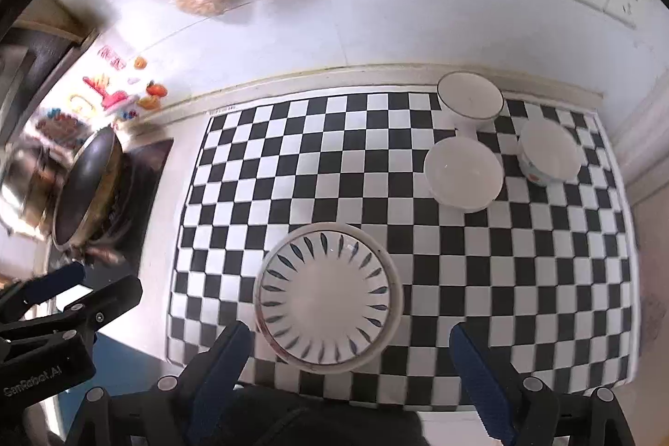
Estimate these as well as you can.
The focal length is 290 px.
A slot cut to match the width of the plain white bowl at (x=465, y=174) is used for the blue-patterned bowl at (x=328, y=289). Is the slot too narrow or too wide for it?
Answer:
Too narrow
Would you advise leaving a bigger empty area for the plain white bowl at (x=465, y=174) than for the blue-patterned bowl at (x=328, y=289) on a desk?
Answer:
No
